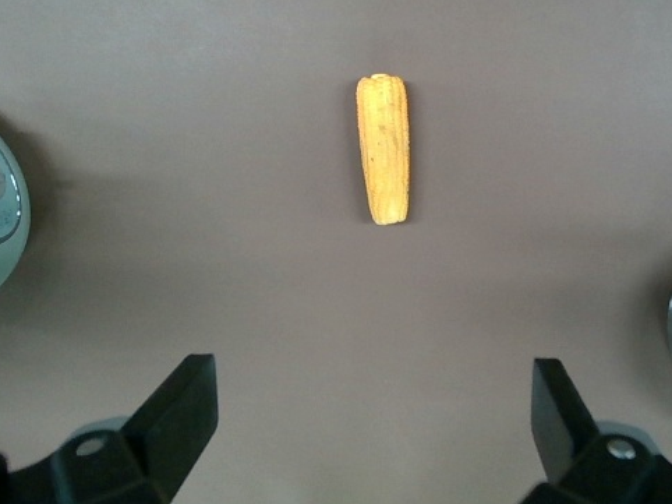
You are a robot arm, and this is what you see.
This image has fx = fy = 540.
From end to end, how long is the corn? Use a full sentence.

Physically, the corn is about 15.2 cm in length.

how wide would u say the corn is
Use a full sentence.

For the corn, the width is 4.8 cm.

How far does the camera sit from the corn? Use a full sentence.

From where the picture was taken, the corn is about 53.4 cm away.

